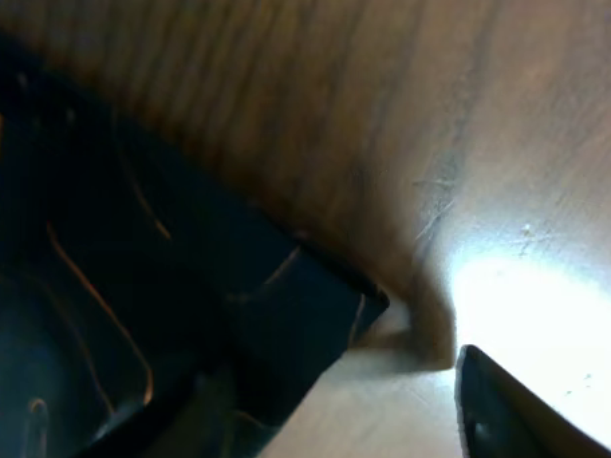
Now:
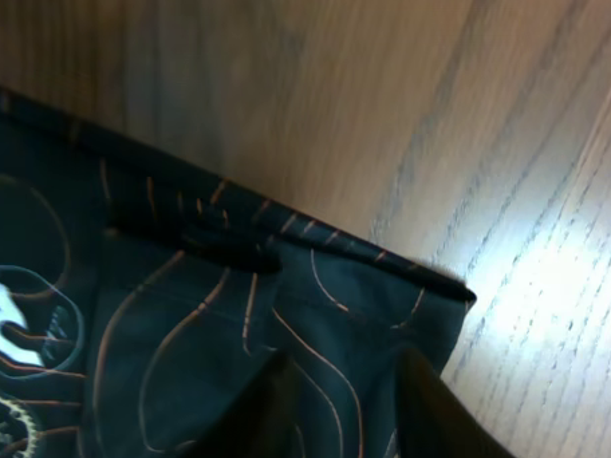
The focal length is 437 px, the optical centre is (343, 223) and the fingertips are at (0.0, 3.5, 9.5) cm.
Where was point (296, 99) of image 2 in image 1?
[597, 140]
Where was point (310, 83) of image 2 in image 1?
out of view
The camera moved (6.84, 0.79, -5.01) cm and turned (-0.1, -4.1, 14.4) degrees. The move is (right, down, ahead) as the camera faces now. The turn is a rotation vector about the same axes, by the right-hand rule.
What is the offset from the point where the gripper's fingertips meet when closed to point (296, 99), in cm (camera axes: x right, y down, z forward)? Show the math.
In image 1: (597, 140)
Lens distortion: small
Without the rotation = (597, 140) rotated by (0.1, 4.1, -14.4) degrees = (610, 68)
Parallax in x = 610 − 296 = 314 px
Pixels from centre = 610 − 343 = 267 px
Depth = (focal length × move right − pixels from centre × move ahead) / parallax = (437 × 6.84 − 267 × (-5.01)) / 314 = (2989.08 − (-1337.67)) / 314 = 4326.75 / 314 = 13.8 cm
Right of the camera = (x − centre x) × depth / focal length = (296 − 343) × 13.8 / 437 = -1.5 cm
Down from the camera = (y − centre y) × depth / focal length = (99 − 223) × 13.8 / 437 = -3.9 cm
Offset = (right, down, depth) − fingertips = (-1.5, -3.9, 13.8) − (0.0, 3.5, 9.5) = (-1.5, -7.4, 4.3) cm
Between the fingers? no
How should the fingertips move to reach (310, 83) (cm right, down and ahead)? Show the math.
In image 1: out of view, so can't triangulate
Estimated depth ≈ 13.6 cm
Right of the camera = (x − centre x) × depth / focal length = (310 − 343) × 13.6 / 437 = -1.0 cm
Down from the camera = (y − centre y) × depth / focal length = (83 − 223) × 13.6 / 437 = -4.4 cm
Offset = (right, down, depth) − fingertips = (-1.0, -4.4, 13.6) − (0.0, 3.5, 9.5) = (-1.0, -7.9, 4.1) cm
Between the fingers? no
